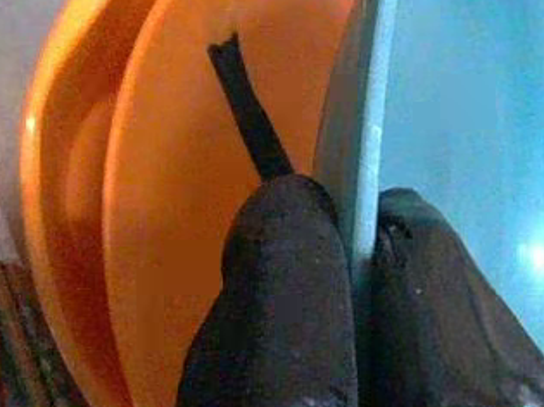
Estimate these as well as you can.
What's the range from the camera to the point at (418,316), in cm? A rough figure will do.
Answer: It's about 7 centimeters away.
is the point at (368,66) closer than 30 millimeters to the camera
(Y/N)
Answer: N
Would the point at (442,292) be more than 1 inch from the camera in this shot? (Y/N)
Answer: Y
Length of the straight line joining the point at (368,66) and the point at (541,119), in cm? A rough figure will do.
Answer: The distance is about 18 centimeters.
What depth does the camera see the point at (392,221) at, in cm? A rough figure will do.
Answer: Estimated at 8 centimeters.
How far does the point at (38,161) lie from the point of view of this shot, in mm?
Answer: I'd estimate 162 millimeters.
